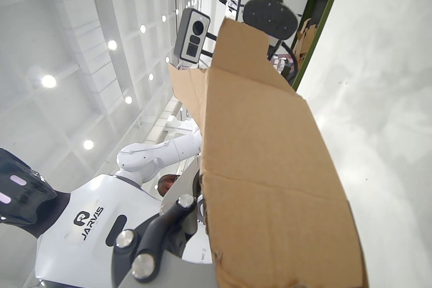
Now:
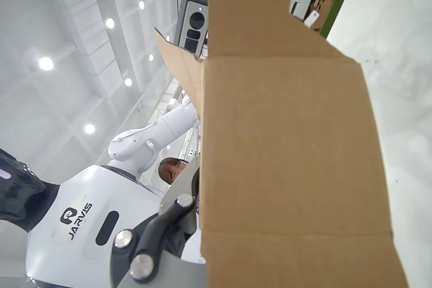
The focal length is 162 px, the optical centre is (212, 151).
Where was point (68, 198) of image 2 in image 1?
[80, 203]
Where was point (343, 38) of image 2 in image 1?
[322, 62]
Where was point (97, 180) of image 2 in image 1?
[107, 187]
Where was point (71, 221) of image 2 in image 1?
[84, 223]
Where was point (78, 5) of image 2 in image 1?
[82, 27]
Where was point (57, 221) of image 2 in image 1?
[70, 223]
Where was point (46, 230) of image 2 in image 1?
[59, 232]
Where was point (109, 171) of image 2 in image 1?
[118, 179]
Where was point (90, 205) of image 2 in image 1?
[101, 208]
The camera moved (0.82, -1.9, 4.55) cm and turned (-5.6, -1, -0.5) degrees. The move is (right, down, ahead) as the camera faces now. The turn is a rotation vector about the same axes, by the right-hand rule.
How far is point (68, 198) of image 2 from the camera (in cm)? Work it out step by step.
Same point in image 1: (80, 203)
Lens distortion: too large to triangulate
Depth ≈ 33.0 cm
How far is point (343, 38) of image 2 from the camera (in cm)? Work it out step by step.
Same point in image 1: (322, 62)
Lens distortion: too large to triangulate
Depth ≈ 31.8 cm
